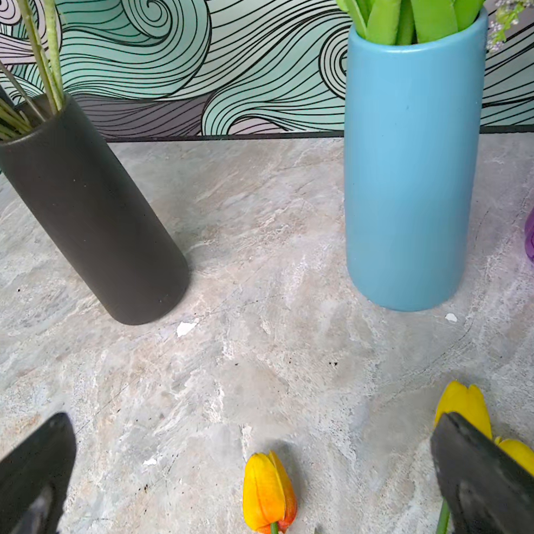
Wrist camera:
Q1. To get the blue vase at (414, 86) centred in the shot as soon as possible, should the camera turn left or right?
A1. right

Q2. Would the blue vase mostly fit inside a crop of the image's left half?
A2. no

